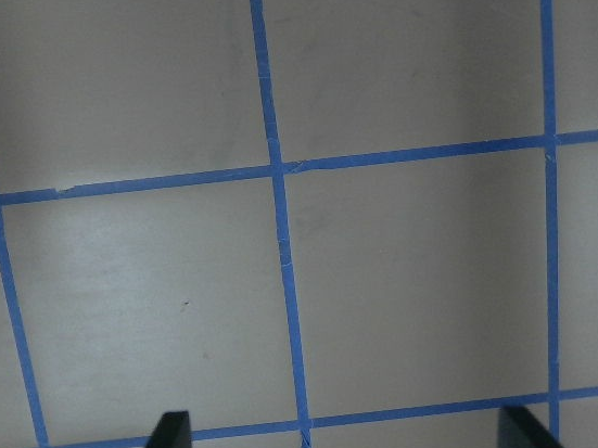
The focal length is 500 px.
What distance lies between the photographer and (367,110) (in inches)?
16.98

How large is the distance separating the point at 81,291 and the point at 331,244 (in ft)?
0.742

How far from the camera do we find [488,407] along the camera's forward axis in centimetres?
47.1

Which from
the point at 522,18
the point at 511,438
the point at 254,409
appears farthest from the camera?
the point at 254,409

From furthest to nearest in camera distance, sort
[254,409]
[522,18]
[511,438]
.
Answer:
[254,409] > [522,18] > [511,438]

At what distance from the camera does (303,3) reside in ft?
1.373

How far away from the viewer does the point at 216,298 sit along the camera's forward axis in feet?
1.486

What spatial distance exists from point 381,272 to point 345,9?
0.226 meters

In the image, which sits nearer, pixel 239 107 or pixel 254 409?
pixel 239 107

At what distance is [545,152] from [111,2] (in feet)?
1.266

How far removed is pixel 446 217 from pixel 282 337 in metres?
0.183

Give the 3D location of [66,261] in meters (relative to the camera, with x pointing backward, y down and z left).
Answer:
(-0.447, 0.034, 0.205)

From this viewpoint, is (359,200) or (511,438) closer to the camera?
(511,438)

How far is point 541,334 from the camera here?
0.462 metres

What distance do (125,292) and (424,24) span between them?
0.346 m

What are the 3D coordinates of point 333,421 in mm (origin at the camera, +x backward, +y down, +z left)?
(-472, 187, -33)

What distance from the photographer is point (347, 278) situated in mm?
452

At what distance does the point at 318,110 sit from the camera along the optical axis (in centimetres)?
43.1

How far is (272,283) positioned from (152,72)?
20.7 cm

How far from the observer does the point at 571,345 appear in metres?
0.464

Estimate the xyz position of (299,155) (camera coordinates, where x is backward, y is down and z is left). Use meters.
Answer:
(-0.436, -0.059, 0.000)

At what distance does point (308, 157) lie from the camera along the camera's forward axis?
436 mm

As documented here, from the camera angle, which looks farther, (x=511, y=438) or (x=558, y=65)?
(x=558, y=65)
